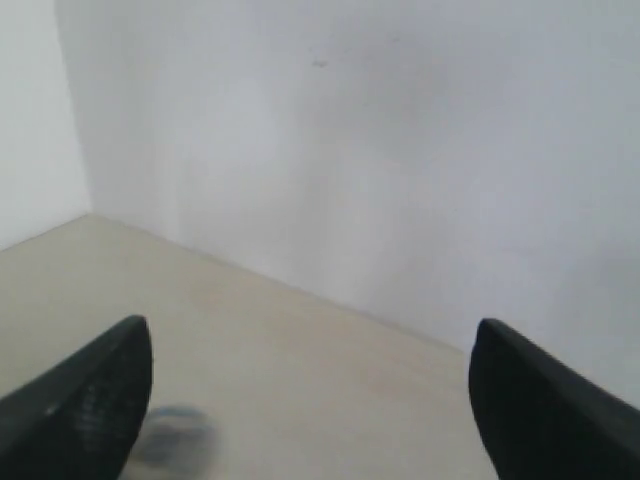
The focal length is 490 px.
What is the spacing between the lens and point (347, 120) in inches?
21.96

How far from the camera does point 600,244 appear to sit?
1.556 ft

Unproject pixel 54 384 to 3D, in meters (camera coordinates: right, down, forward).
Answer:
(-0.045, 0.028, 0.084)

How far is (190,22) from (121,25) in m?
0.133

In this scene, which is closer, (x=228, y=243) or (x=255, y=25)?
(x=255, y=25)

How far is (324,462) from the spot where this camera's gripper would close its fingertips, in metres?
0.406

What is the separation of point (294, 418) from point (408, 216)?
25.5 cm

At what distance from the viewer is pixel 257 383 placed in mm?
569

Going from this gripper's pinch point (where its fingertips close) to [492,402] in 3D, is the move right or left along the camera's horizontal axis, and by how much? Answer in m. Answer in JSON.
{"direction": "right", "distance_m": 0.038}

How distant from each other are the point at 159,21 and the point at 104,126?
24.3 cm

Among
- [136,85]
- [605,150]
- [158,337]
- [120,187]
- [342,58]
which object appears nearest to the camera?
[605,150]

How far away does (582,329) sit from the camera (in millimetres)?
520

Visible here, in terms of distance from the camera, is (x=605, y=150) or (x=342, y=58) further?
(x=342, y=58)

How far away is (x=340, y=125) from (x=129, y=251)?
1.598 ft

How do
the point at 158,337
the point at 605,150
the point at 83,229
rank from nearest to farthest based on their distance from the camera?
the point at 605,150 → the point at 158,337 → the point at 83,229

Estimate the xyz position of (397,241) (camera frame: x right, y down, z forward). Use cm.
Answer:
(9.6, 2.6, 59.7)

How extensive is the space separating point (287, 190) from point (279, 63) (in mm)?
162

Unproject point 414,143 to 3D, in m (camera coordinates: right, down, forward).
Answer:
(0.102, -0.082, 0.527)

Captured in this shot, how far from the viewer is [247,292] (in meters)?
0.736

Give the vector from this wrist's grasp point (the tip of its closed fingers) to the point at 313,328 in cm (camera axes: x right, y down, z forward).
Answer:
(-0.6, 11.3, 53.8)

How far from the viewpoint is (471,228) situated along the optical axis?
21.17 inches

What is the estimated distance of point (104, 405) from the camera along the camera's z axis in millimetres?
93

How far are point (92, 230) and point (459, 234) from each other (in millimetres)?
700

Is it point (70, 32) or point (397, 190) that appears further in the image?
point (70, 32)

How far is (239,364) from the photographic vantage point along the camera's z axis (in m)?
0.596

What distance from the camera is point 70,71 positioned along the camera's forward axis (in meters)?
0.792

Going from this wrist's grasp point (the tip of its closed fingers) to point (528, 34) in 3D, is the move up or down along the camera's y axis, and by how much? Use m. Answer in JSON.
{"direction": "up", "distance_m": 0.190}
